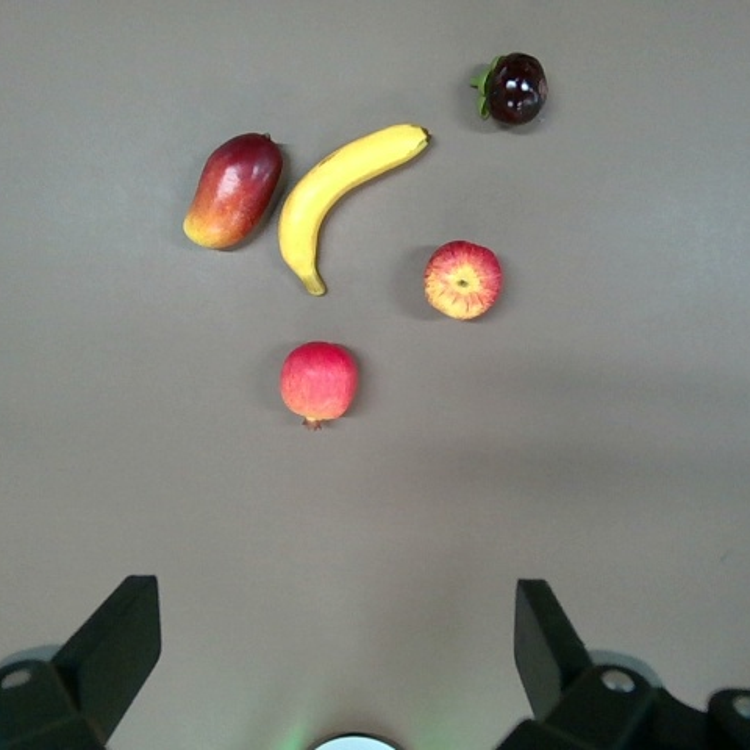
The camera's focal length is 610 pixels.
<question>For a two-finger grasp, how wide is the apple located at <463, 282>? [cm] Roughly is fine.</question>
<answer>~7 cm</answer>
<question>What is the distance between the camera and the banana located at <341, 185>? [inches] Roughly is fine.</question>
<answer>~23 in</answer>
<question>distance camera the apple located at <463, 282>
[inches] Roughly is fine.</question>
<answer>~22 in</answer>
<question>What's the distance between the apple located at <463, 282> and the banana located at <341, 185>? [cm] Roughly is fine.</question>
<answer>~15 cm</answer>
